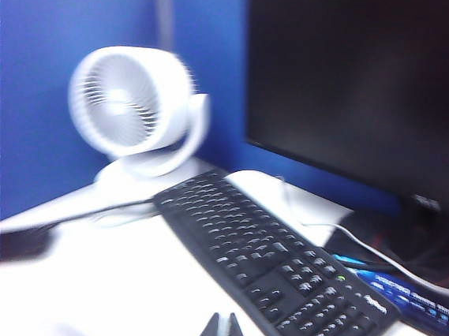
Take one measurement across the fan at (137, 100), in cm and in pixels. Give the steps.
True size ≈ 26.1 cm
Opposite edges: (117, 46), (164, 173)
Size in pixels = √((164 − 117)² + (173 − 46)²) = 135 px
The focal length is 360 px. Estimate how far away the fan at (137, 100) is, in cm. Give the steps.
Depth = focal length × true size / size in pixels = 360 × 26.1 / 135 = 69.6 cm
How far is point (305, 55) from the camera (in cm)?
48.6
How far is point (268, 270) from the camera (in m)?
0.504
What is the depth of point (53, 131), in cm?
74.9
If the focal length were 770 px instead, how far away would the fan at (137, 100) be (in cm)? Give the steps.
Depth = focal length × true size / size in pixels = 770 × 26.1 / 135 = 148.9 cm
